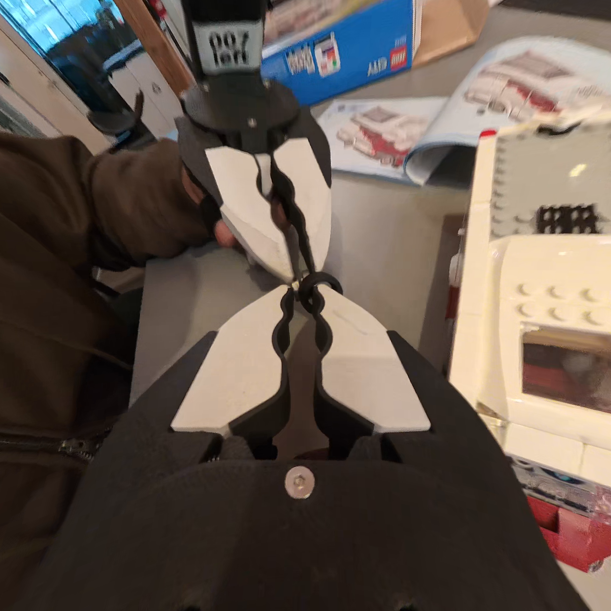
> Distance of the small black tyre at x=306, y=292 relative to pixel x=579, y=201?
~12.0 cm
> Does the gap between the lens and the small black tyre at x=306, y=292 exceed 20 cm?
no
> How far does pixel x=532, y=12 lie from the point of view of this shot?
~31.0 cm
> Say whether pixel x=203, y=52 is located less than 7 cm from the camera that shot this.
no
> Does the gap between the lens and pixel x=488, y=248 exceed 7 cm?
yes
